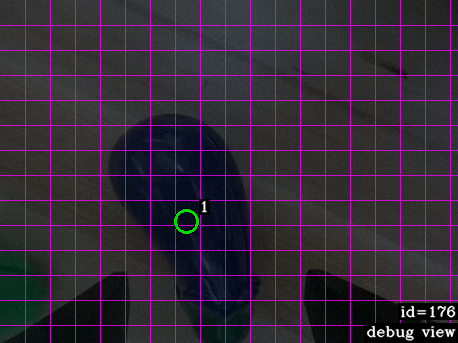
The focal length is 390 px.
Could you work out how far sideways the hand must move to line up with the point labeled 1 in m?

left: 0.009 m

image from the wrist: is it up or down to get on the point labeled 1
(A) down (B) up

B

